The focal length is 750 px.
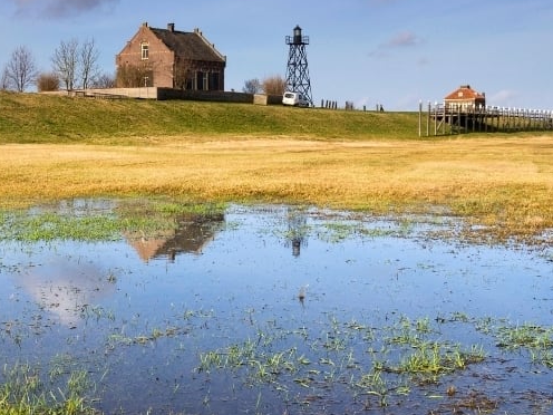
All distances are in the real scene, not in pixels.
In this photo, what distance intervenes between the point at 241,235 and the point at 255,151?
29.3 m

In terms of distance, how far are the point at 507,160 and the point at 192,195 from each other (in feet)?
68.8

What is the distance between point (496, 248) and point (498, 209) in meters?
5.91

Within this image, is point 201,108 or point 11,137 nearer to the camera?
point 11,137

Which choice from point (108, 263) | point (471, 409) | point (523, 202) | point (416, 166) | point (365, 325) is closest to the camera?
point (471, 409)

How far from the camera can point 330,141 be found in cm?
6434

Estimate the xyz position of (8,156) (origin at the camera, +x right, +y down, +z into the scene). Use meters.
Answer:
(-12.85, -2.43, 35.20)

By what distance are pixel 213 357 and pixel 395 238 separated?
27.2ft

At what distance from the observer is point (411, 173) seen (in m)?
29.9

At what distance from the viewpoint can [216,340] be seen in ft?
26.9

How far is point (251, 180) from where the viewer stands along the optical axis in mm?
26699

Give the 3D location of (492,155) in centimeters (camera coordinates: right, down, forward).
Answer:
(1193, -288, 4212)

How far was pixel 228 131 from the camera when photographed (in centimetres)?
7053

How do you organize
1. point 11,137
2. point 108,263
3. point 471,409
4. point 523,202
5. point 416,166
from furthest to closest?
1. point 11,137
2. point 416,166
3. point 523,202
4. point 108,263
5. point 471,409

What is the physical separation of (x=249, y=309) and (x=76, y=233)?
22.6ft

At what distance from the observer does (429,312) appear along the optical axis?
31.4ft

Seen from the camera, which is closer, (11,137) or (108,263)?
(108,263)

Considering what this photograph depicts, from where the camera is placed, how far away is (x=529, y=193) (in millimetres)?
22894

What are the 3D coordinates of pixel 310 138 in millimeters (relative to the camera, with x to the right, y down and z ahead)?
(2958, -6014, 65749)

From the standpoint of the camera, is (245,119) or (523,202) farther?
(245,119)

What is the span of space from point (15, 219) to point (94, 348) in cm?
1061

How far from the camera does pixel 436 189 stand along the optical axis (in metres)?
24.2

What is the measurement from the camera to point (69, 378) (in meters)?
6.92
